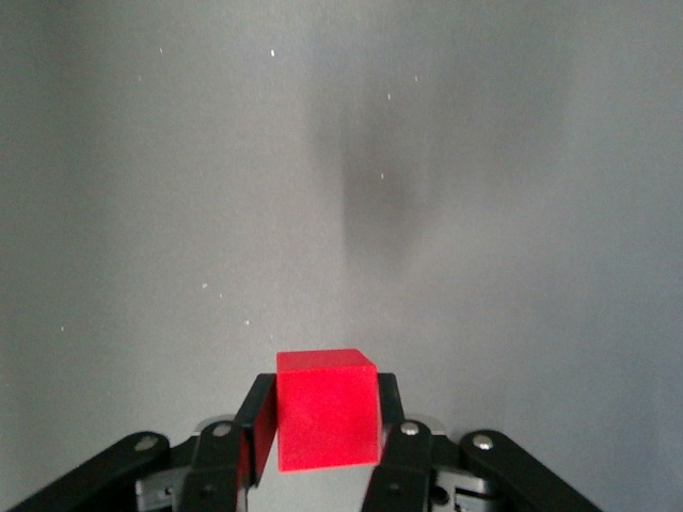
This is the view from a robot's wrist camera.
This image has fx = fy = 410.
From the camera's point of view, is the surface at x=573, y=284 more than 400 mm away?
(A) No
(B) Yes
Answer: A
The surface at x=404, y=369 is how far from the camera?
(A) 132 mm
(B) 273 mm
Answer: B
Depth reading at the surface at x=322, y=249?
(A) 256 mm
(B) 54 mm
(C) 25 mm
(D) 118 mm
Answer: A
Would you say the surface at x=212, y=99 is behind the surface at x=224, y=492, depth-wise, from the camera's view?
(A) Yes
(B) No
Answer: A
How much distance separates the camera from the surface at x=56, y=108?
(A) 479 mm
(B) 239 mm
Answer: B
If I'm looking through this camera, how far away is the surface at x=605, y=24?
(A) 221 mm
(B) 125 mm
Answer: A
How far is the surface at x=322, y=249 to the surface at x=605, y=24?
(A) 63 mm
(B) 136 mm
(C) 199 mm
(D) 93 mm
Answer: C
